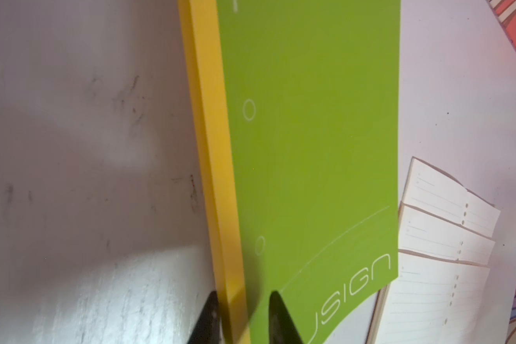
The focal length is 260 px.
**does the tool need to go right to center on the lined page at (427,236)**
Yes.

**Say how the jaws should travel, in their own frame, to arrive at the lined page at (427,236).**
Right by 179 millimeters, down by 90 millimeters and forward by 133 millimeters.

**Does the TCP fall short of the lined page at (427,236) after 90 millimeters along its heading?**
Yes.

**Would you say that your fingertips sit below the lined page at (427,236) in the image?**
Yes.

